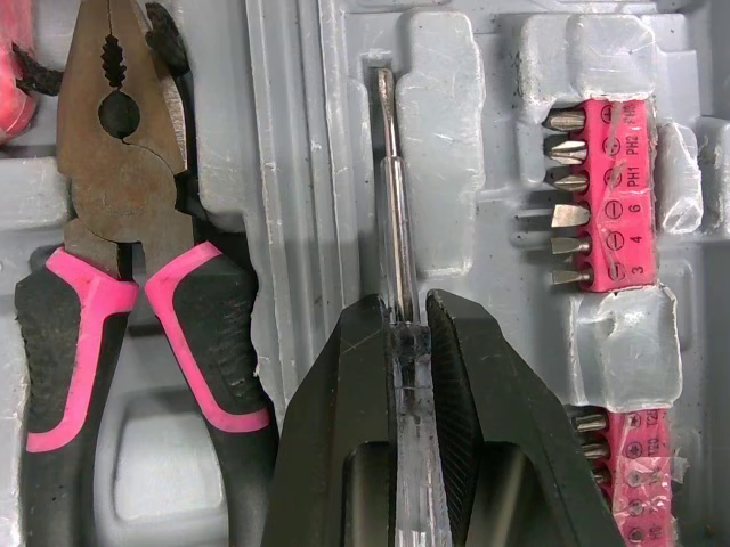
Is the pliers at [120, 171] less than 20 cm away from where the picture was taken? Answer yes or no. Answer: yes
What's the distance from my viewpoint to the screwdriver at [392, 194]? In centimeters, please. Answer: about 10.5 cm
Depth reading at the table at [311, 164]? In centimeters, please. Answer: No table in view, so I can't say.
